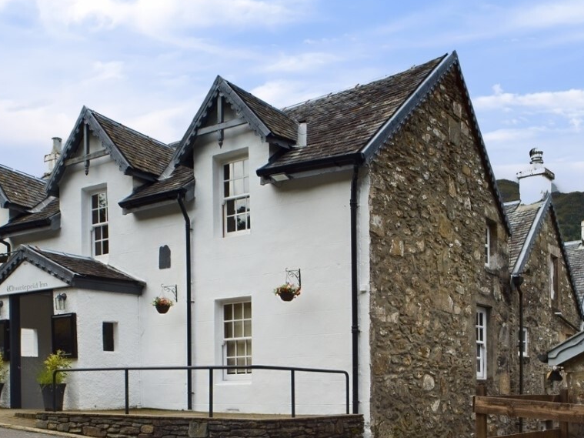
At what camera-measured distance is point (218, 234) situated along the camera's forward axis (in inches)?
703

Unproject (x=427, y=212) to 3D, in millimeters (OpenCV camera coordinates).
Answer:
(2800, -136, 17696)

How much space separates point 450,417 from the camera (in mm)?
17808

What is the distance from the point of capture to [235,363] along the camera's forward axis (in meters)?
17.2

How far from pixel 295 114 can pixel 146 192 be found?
3856mm

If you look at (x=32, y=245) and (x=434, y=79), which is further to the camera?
(x=32, y=245)

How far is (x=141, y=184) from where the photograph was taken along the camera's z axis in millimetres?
19571

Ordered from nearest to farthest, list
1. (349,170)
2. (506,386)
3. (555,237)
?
(349,170)
(506,386)
(555,237)

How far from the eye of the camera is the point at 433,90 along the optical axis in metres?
18.4

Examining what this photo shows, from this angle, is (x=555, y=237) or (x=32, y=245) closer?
(x=32, y=245)

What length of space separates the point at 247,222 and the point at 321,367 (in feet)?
11.8

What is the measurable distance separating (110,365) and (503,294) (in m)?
9.91

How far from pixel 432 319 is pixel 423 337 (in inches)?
23.4

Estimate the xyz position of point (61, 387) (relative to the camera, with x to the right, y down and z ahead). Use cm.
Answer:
(-486, 355, 1759)

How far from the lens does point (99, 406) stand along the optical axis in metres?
17.7

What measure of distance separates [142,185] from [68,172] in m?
2.73

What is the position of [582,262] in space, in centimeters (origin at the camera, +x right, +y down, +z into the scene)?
(1086, 165, 3200)

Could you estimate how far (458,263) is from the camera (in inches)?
743

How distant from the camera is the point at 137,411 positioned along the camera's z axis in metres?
16.9

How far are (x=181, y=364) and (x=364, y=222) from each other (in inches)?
213

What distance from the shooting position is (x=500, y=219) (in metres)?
21.2

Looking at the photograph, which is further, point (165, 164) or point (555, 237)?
point (555, 237)

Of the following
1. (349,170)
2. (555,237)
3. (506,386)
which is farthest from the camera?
(555,237)
